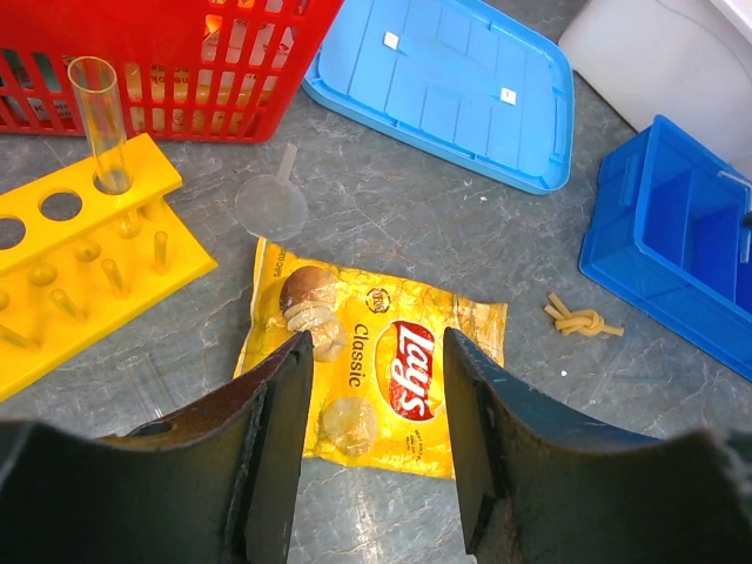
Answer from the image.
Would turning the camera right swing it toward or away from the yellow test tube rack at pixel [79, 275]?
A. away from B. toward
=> A
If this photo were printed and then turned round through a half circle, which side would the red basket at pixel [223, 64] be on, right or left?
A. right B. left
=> A
